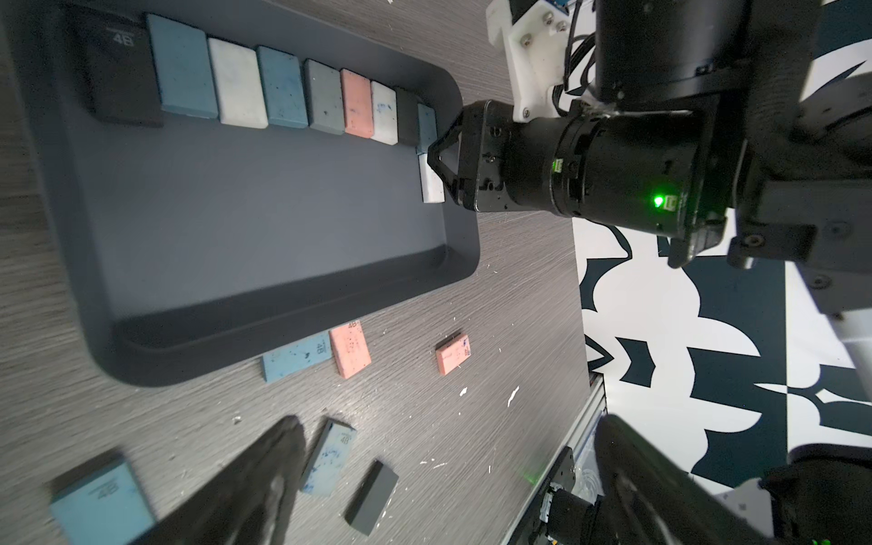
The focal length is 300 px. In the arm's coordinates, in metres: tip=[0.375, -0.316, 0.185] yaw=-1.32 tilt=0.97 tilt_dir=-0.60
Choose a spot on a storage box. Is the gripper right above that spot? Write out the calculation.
Storage box: at (264, 325)
Where the gripper would land: (271, 363)
Gap right in the image ≈ -0.005 m
Gap up in the image ≈ 0.023 m
Image right, in the arm's axes = (cos(yaw), sin(yaw)) = (cos(-1.32), sin(-1.32)) = (0.248, -0.969)
Image up, in the arm's axes = (-sin(yaw), cos(yaw)) = (0.969, 0.248)
Move = gap right × image right + gap up × image up = -0.005 × (0.248, -0.969) + 0.023 × (0.969, 0.248) = (0.021, 0.011) m
New position = tip + move = (0.375, -0.316) + (0.021, 0.011) = (0.396, -0.305) m
Distance to move = √(0.021² + 0.011²) = 0.024 m
Lined up (within 0.02 m)? 0.024 ≥ 0.02, so no
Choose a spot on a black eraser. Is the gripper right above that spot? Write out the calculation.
Black eraser: at (125, 75)
Where the gripper would land: (271, 363)
Gap right in the image ≈ -0.077 m
Gap up in the image ≈ 0.145 m
Image right, in the arm's axes = (cos(yaw), sin(yaw)) = (cos(-1.32), sin(-1.32)) = (0.248, -0.969)
Image up, in the arm's axes = (-sin(yaw), cos(yaw)) = (0.969, 0.248)
Move = gap right × image right + gap up × image up = -0.077 × (0.248, -0.969) + 0.145 × (0.969, 0.248) = (0.121, 0.111) m
New position = tip + move = (0.375, -0.316) + (0.121, 0.111) = (0.496, -0.205) m
Distance to move = √(0.121² + 0.111²) = 0.164 m
Lined up (within 0.02 m)? 0.164 ≥ 0.02, so no
